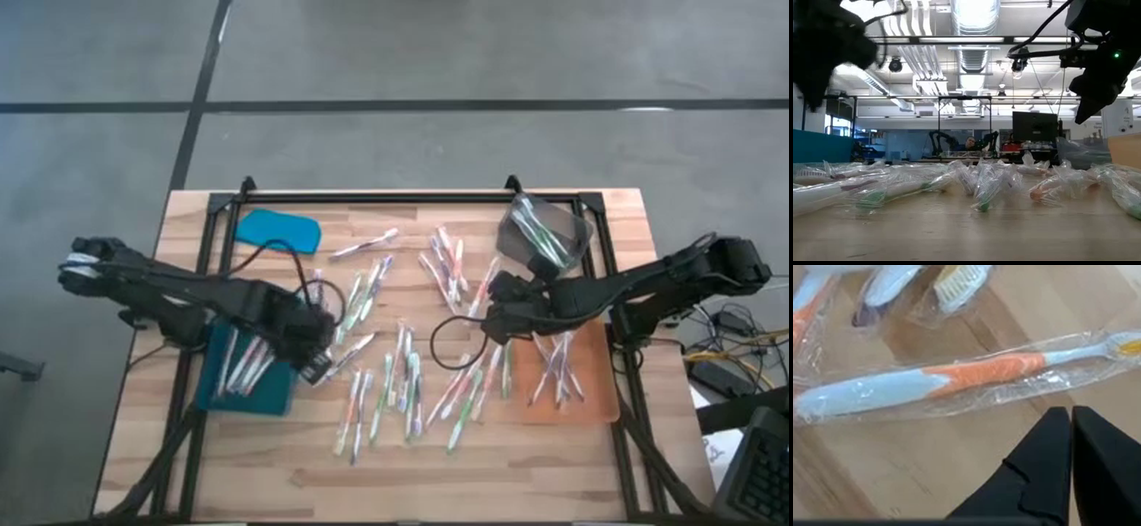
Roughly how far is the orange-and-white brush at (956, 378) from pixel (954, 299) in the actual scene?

3.6 centimeters

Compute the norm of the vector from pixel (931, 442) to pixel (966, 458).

1.7 centimeters

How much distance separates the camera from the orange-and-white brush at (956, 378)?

19.8 centimeters

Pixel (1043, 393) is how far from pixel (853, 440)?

8.5 centimeters

